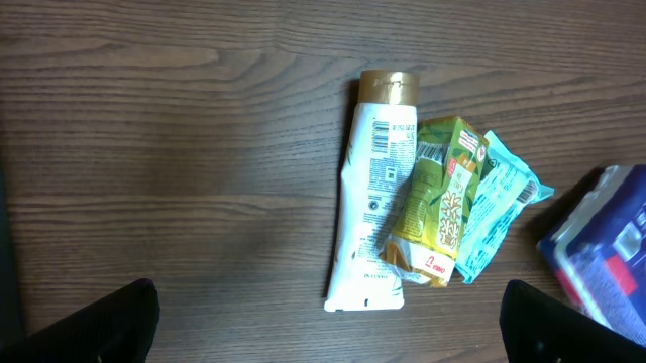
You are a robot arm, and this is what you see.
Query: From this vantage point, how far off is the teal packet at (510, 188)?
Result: 29.3 centimeters.
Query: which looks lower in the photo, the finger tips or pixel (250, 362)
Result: Pixel (250, 362).
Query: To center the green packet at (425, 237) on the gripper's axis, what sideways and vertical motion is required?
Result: Right 7.5 centimeters; down 7.1 centimeters.
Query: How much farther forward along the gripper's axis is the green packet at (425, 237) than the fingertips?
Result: 13.0 centimeters.
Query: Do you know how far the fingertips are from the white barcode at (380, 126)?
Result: 18.5 centimeters.
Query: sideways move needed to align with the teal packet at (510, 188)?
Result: Right 16.7 centimeters.
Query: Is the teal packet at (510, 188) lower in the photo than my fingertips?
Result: No.
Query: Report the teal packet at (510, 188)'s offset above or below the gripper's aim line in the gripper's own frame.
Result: Down 6.1 centimeters.
